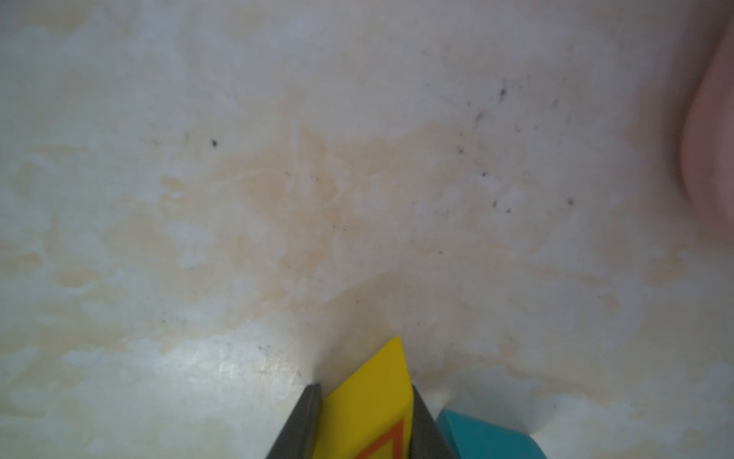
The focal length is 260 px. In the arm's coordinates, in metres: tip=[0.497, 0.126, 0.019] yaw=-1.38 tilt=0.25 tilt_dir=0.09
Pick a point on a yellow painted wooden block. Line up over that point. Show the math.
Yellow painted wooden block: pixel (370, 397)
Where the gripper would land: (363, 390)
Error right in the picture ≈ 0.002 m
Error up in the picture ≈ 0.008 m, after correcting for the viewing angle (in raw pixels, the point is below the landing spot)
Picture right, in the arm's axes = (cos(yaw), sin(yaw)) = (cos(-1.38), sin(-1.38)) = (0.190, -0.982)
Picture up, in the arm's axes = (-sin(yaw), cos(yaw)) = (0.982, 0.190)
Move = error right × picture right + error up × picture up = 0.002 × (0.190, -0.982) + 0.008 × (0.982, 0.190) = (0.008, 0.000) m
Goal = tip + move = (0.497, 0.126) + (0.008, 0.000) = (0.505, 0.126) m
Distance to move = √(0.008² + 0.000²) = 0.008 m
Lined up before moving (within 0.02 m)? 0.008 < 0.02, so yes
